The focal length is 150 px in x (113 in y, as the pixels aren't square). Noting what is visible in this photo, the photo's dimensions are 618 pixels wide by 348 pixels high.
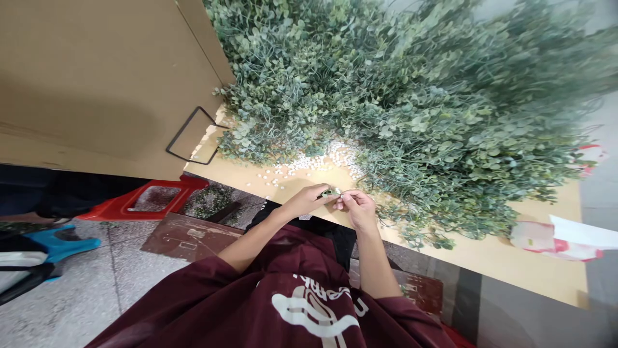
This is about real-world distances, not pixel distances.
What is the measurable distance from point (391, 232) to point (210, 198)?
1.12m

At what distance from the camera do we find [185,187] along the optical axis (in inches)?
37.55

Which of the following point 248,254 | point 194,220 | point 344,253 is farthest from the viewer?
point 194,220

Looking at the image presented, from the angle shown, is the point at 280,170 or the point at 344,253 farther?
the point at 344,253

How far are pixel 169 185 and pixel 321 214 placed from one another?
0.96 m

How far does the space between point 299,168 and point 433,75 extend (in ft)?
1.18

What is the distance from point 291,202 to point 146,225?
1.33m

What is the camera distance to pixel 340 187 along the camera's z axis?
408mm

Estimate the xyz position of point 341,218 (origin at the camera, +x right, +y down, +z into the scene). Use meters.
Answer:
(0.098, 0.147, 0.385)

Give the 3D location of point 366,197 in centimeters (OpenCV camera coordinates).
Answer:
(14.4, 6.8, 34.0)

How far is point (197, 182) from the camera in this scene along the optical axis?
1027 mm

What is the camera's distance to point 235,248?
32.2 centimetres

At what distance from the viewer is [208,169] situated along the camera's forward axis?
386 mm

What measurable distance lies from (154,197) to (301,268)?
128.7cm

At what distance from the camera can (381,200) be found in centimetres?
41.6

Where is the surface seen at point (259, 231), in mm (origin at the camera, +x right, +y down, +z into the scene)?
(-91, 163, 326)

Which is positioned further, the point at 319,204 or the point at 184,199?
the point at 184,199

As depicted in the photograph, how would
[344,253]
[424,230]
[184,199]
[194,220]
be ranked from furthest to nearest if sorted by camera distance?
[184,199] → [194,220] → [344,253] → [424,230]

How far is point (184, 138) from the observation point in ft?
1.10

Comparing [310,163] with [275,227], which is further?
[310,163]

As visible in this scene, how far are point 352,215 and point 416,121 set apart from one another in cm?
27.2

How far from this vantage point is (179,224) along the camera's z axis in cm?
55.5

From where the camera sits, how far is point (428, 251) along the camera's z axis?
395 millimetres
